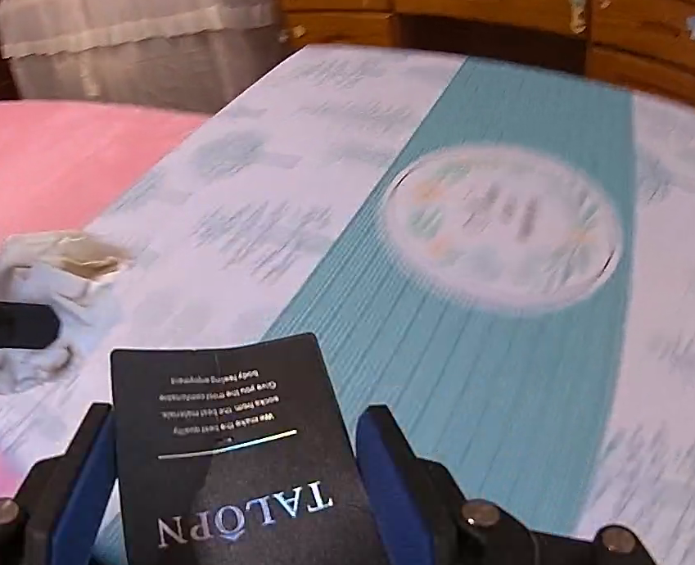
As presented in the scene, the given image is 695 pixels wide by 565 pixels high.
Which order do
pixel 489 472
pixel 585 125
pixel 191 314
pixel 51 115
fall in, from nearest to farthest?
pixel 489 472 < pixel 191 314 < pixel 585 125 < pixel 51 115

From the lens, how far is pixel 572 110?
50.6 cm

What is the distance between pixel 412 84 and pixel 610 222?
306 millimetres

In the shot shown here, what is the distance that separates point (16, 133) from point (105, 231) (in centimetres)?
84.2

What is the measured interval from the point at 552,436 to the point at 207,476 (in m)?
0.22

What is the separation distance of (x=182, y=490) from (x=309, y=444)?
3.2 cm

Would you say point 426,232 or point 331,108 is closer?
point 426,232

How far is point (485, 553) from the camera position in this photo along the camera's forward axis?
6.8 centimetres

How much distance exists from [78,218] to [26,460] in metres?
0.51

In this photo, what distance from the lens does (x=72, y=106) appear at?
3.365 feet

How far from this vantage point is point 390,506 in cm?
9.2

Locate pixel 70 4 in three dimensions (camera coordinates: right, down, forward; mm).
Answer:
(-964, -1049, 1432)

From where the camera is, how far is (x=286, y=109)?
1.845 feet

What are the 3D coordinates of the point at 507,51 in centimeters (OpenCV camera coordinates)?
(40.4, -53.4, 106.2)

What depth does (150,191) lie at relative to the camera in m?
0.47

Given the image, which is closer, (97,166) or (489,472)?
(489,472)

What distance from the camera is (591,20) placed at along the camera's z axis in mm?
903

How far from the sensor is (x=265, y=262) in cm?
38.3

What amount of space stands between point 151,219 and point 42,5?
1806mm

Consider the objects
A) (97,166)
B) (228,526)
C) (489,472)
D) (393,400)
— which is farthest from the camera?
(97,166)

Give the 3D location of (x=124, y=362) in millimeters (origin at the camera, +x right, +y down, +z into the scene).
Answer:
(-59, 22, 124)

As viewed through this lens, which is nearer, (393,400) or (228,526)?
(228,526)

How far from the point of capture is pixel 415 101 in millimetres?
542
